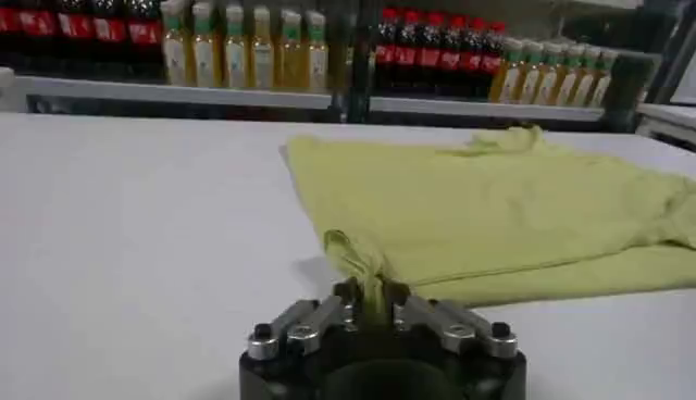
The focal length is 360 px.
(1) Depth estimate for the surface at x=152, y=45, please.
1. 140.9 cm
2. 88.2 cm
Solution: 2. 88.2 cm
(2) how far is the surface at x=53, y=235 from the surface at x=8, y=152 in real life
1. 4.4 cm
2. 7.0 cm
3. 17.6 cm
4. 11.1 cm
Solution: 3. 17.6 cm
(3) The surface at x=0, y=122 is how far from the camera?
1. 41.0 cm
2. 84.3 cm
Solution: 1. 41.0 cm
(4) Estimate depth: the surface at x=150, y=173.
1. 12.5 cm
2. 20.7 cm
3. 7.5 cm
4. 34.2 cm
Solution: 4. 34.2 cm
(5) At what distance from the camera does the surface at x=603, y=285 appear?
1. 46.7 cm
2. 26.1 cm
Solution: 2. 26.1 cm
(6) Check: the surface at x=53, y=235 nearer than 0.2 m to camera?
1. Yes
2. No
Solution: 2. No
